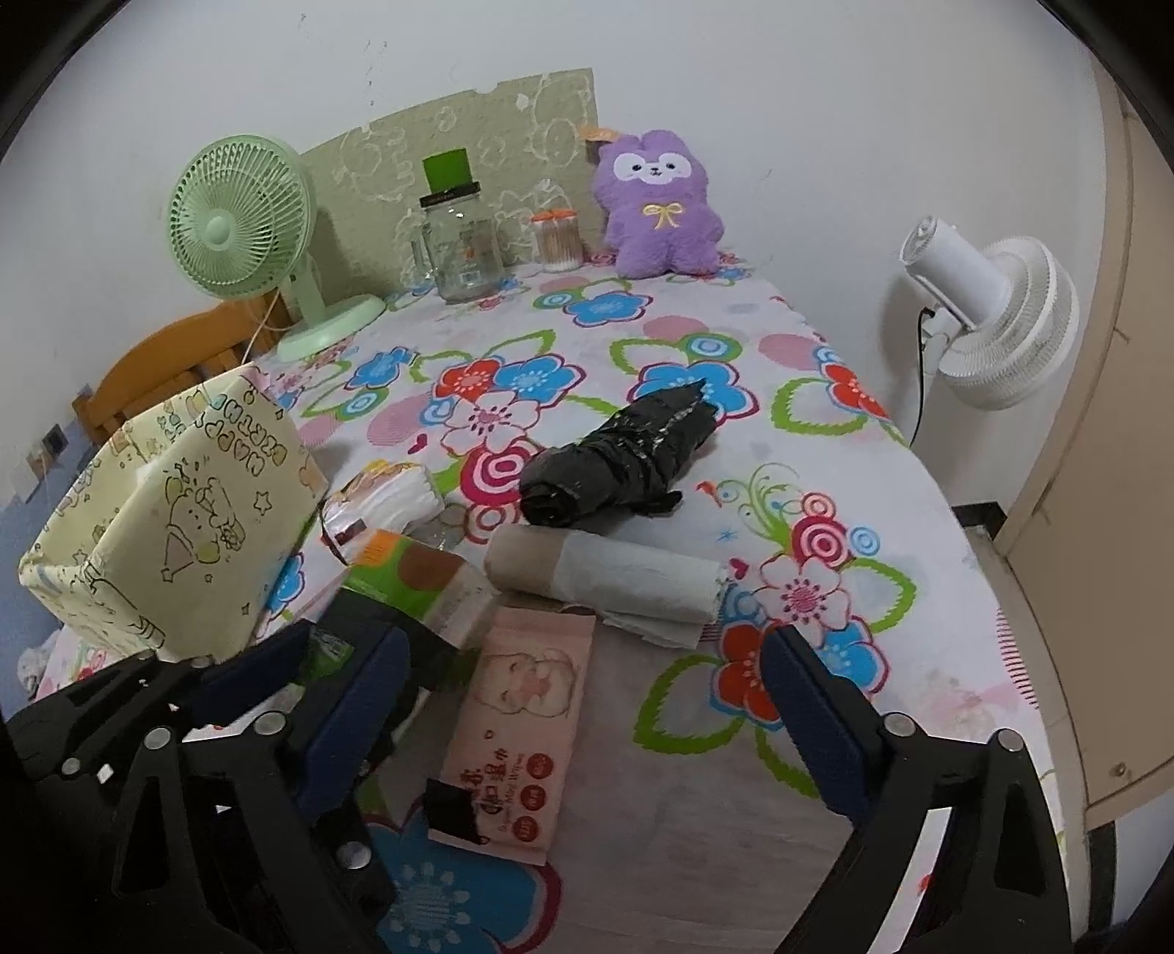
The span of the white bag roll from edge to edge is 2.9 cm.
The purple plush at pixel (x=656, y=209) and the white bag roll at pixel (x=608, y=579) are 43.3 cm apart.
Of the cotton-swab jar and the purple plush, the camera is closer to the purple plush.
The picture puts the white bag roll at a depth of 16.3 cm.
